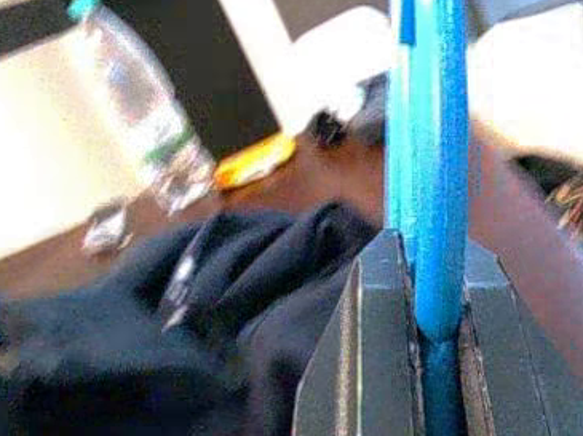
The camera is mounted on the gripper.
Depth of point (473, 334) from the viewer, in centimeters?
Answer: About 7.7 centimeters
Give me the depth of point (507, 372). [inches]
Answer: About 2.8 inches
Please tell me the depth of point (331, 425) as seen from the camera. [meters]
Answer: About 0.071 meters
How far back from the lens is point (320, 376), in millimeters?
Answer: About 77 millimeters
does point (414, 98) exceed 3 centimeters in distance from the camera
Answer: Yes
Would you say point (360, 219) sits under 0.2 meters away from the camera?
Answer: No
